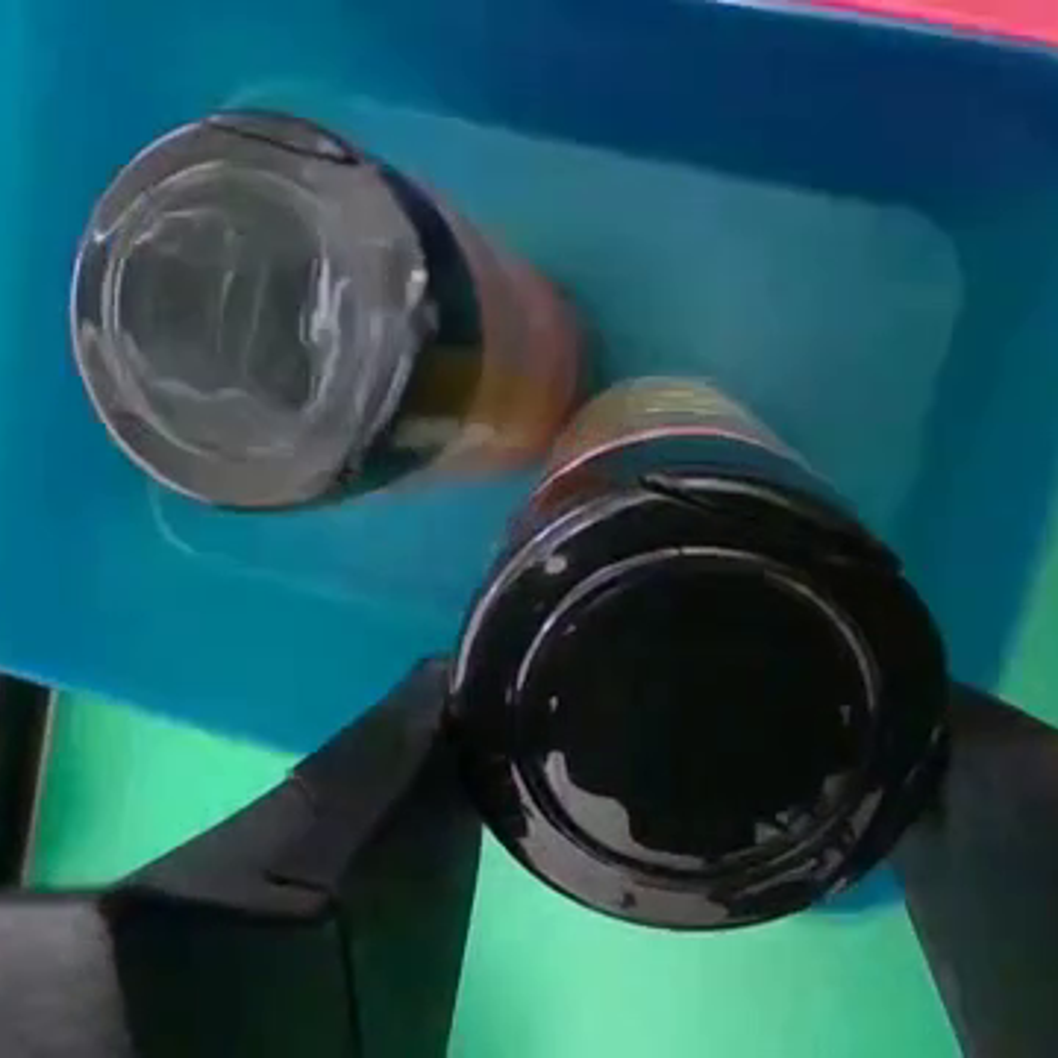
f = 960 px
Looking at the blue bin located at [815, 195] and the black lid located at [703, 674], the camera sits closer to the black lid.
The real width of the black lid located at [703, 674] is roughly 1.7 inches.
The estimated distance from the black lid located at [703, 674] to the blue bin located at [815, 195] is 5.6 inches.
